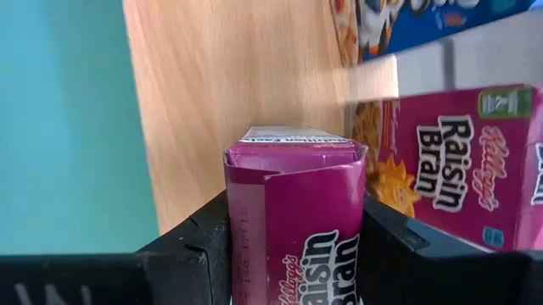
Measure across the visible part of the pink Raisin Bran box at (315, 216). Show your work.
True span ≈ 3.7 cm
Edges: (230, 216), (361, 216)
Span in pixels = 361 - 230 = 131 px
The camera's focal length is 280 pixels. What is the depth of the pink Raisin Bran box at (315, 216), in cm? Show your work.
Distance = focal length · true span / span in pixels = 280 · 3.7 / 131 = 7.9 cm
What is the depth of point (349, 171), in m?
0.073
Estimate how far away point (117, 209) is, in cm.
21.5
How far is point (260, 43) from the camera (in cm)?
19.8
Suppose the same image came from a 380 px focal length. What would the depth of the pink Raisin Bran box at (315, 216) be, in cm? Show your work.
Distance = focal length · true span / span in pixels = 380 · 3.7 / 131 = 10.7 cm
